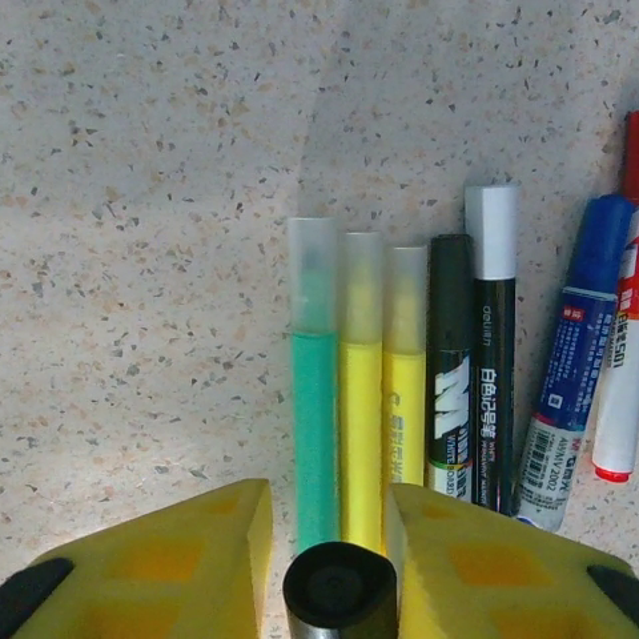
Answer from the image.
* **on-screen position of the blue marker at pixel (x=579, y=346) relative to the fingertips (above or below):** above
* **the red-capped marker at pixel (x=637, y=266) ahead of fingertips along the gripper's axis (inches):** 4
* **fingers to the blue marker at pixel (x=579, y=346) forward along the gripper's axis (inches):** 4
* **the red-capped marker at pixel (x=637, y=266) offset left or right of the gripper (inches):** 4 to the right
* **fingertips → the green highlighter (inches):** 3
